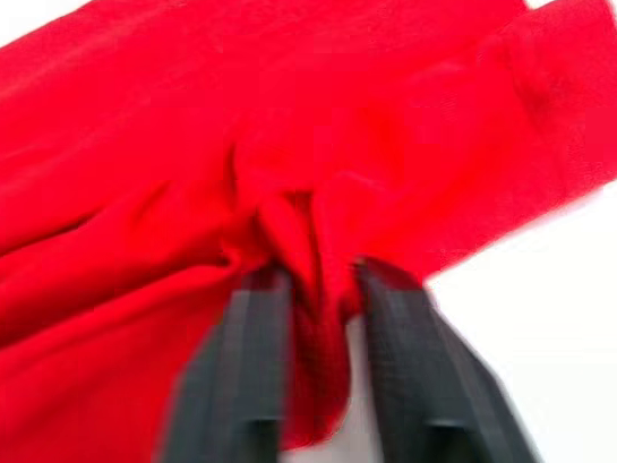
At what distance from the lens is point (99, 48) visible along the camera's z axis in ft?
0.439

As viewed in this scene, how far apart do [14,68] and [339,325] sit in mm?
133

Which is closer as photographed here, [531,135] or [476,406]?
[476,406]

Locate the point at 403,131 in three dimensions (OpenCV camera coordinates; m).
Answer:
(0.022, -0.024, 0.105)

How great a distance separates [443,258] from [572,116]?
0.044m

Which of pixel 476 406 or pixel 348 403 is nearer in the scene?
pixel 476 406

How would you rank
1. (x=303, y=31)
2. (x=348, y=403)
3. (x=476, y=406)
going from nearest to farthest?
1. (x=476, y=406)
2. (x=348, y=403)
3. (x=303, y=31)

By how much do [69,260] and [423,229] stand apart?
0.082 m

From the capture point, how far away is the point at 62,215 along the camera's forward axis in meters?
0.111

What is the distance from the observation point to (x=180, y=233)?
103 millimetres

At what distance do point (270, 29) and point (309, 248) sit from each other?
7.6 centimetres

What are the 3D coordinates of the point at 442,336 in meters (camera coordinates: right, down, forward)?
(0.021, 0.016, 0.069)

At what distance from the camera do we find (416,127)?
10.5 cm

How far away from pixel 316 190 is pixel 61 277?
0.062 m

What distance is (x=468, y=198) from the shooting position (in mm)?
103

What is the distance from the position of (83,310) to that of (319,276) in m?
0.057

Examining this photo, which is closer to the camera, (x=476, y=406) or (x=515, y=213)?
(x=476, y=406)

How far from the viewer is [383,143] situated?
0.347ft

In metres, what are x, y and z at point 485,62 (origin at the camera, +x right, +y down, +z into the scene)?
(0.045, -0.043, 0.112)

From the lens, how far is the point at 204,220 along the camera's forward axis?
0.340 ft

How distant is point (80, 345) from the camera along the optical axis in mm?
96

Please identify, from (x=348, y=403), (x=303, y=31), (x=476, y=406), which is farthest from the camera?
(x=303, y=31)

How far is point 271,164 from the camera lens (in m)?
0.102
